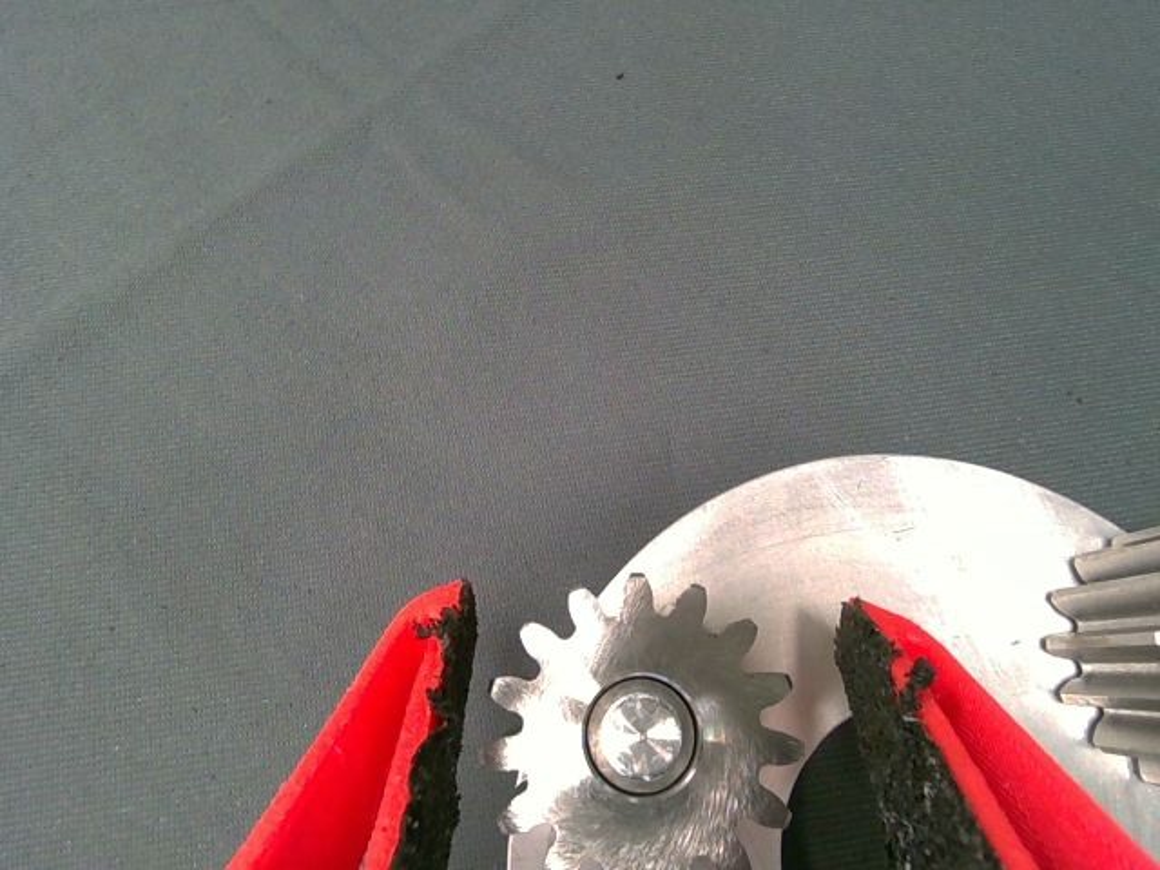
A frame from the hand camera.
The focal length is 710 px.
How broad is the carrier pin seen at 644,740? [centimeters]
1.3 centimeters
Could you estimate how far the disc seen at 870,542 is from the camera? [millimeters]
122 millimeters
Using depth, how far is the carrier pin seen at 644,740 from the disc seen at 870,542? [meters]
0.060 meters
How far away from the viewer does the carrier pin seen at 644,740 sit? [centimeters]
8.3 centimeters
